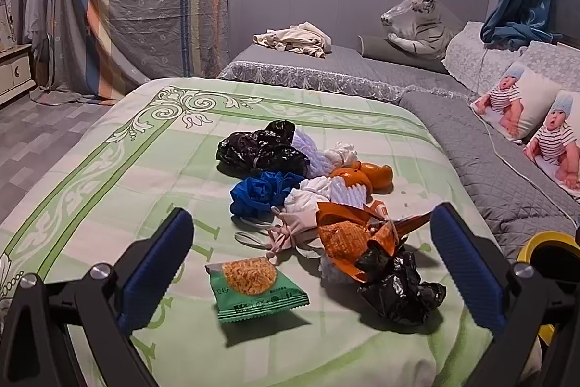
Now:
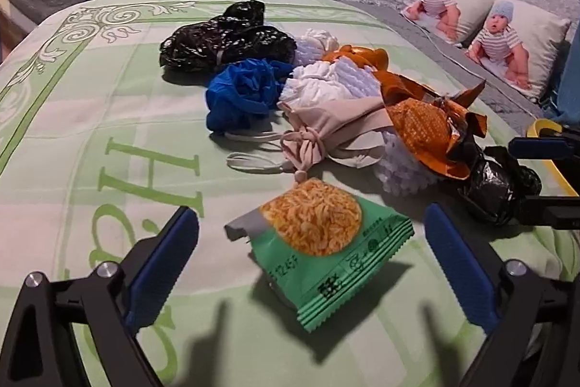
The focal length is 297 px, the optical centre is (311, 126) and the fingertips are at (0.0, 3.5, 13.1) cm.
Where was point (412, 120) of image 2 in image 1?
[338, 237]
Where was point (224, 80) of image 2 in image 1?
[242, 187]
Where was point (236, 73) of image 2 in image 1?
[251, 183]
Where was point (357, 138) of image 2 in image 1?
[315, 239]
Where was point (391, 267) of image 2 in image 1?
[294, 318]
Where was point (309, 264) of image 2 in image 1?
[234, 294]
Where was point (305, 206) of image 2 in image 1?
[245, 268]
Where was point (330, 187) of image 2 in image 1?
[268, 263]
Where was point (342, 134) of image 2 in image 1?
[307, 235]
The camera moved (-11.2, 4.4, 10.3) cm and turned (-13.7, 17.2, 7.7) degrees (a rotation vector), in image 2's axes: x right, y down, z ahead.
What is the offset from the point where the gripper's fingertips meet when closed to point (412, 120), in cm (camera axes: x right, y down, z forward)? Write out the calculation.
In image 1: (338, 237)
Lens distortion: small
Without the rotation = (338, 237) rotated by (13.7, -17.2, -7.7) degrees = (258, 163)
Shift in x = 258 − 412 = -154 px
Pixels from centre = 258 − 311 = -53 px
Depth = (focal length × move right − pixels from centre × move ahead) / shift = (297 × (-11.2) − (-53) × 10.3) / (-154) = (-3326.4 − (-545.9)) / (-154) = -2780.5 / (-154) = 18.1 cm
Right of the camera ≈ 6.4 cm
Down from the camera ≈ -0.4 cm
Offset = (right, down, depth) − fingertips = (6.4, -0.4, 18.1) − (0.0, 3.5, 13.1) = (6.4, -3.9, 5.0) cm
Is that point where the fingertips would close? no
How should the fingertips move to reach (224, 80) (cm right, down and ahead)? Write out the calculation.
In image 1: (242, 187)
Lens distortion: small
Without the rotation = (242, 187) rotated by (13.7, -17.2, -7.7) degrees = (146, 134)
Shift in x = 146 − 224 = -78 px
Pixels from centre = 146 − 311 = -165 px
Depth = (focal length × move right − pixels from centre × move ahead) / shift = (297 × (-11.2) − (-165) × 10.3) / (-78) = (-3326.4 − (-1699.5)) / (-78) = -1626.9 / (-78) = 20.9 cm
Right of the camera ≈ -6.4 cm
Down from the camera ≈ -3.3 cm
Offset = (right, down, depth) − fingertips = (-6.4, -3.3, 20.9) − (0.0, 3.5, 13.1) = (-6.4, -6.8, 7.8) cm
Is that point where the fingertips would close? no
